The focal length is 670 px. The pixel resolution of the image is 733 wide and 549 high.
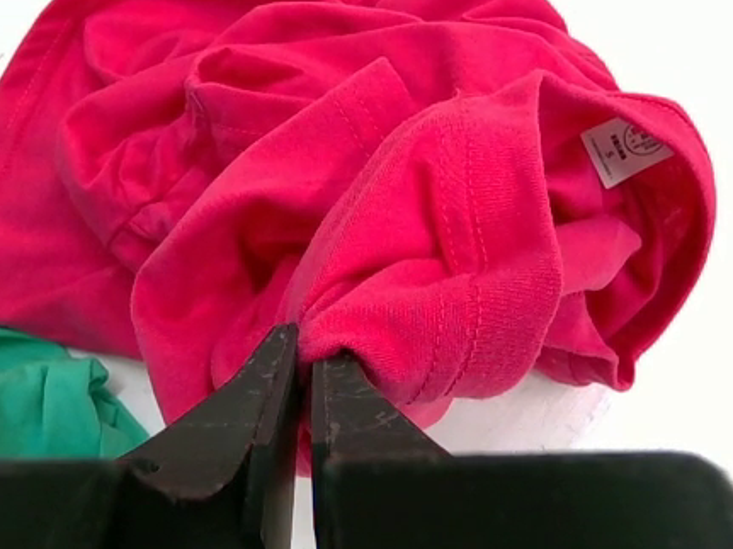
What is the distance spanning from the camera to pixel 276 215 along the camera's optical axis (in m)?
0.188

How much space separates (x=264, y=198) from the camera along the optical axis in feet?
0.604

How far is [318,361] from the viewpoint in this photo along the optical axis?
0.120 m

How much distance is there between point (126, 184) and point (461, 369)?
172 millimetres

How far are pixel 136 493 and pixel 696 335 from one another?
286 mm

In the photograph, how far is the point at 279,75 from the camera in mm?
241

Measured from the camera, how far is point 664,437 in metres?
0.278

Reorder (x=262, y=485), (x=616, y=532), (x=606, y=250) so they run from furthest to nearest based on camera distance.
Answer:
1. (x=606, y=250)
2. (x=262, y=485)
3. (x=616, y=532)

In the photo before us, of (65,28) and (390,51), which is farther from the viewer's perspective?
(65,28)

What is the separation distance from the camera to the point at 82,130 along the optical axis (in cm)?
25.8

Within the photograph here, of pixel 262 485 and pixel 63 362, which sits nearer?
pixel 262 485

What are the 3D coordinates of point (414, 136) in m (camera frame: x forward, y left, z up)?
(0.150, -0.011, 0.031)

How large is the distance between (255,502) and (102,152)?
0.223m

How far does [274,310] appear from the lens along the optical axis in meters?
0.193

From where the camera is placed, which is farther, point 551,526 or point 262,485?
point 262,485

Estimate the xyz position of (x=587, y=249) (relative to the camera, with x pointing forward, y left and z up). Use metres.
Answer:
(0.220, -0.072, 0.008)

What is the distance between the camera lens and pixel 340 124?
0.193 meters

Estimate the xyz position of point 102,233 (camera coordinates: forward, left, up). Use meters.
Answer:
(0.259, 0.105, 0.016)

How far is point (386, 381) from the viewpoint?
0.124 m

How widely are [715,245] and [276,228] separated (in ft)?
0.647

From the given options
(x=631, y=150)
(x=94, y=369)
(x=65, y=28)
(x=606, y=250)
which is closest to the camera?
(x=606, y=250)

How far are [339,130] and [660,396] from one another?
181 millimetres

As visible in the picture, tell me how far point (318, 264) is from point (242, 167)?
0.189ft
